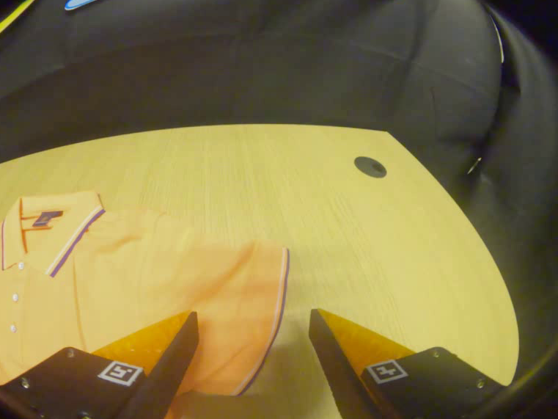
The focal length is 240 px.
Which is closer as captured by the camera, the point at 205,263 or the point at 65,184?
the point at 205,263

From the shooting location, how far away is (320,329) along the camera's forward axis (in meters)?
0.125

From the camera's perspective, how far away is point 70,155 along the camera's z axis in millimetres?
264

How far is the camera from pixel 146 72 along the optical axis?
0.902ft

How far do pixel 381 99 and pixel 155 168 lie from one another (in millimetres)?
441

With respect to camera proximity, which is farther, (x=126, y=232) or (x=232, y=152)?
(x=232, y=152)

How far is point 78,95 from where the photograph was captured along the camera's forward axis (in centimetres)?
25.1

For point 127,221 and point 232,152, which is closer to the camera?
point 127,221

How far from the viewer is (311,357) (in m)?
0.139

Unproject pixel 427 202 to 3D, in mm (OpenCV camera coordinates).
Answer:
(211, -12, 283)

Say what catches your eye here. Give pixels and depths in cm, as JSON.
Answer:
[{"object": "pale wooden table", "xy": [370, 238], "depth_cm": 22.6}]

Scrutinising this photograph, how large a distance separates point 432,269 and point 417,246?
0.112 feet

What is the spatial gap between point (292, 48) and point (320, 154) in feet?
0.712

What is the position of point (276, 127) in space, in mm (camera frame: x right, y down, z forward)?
(-2, -156, 372)

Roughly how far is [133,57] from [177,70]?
0.282 ft

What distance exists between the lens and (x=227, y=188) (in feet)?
0.817

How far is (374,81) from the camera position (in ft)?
1.214

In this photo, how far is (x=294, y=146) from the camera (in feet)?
1.093
